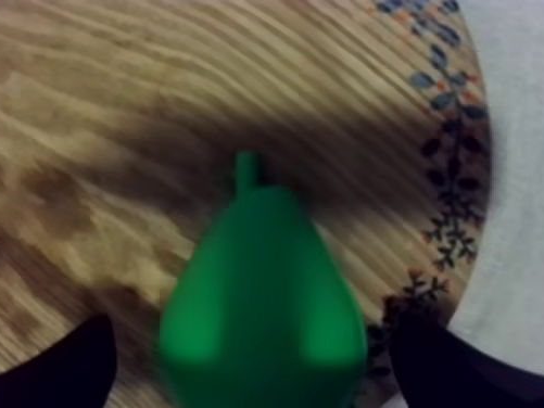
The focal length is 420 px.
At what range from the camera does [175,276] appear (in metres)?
0.17

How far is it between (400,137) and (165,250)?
0.10 meters

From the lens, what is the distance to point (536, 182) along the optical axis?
15.4 centimetres

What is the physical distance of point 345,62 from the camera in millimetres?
144

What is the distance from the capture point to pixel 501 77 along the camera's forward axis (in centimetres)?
14.5

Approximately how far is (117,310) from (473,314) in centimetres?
16.2

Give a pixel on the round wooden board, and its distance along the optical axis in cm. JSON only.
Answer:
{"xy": [77, 153], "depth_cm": 16.2}

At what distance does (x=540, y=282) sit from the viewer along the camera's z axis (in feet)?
0.54

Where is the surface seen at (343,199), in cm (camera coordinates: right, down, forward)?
(2.7, -0.2, 15.4)

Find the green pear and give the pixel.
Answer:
[262, 305]

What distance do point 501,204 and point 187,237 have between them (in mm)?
131

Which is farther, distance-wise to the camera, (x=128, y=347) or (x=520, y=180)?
(x=128, y=347)

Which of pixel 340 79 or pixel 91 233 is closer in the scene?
pixel 340 79

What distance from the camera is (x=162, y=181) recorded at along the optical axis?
0.16m

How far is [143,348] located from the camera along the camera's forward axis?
18.2 cm

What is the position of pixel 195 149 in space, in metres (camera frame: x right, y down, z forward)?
(-0.029, -0.021, 0.157)

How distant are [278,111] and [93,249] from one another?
99mm

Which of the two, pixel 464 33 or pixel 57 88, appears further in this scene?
pixel 57 88

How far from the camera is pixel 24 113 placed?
15.9cm
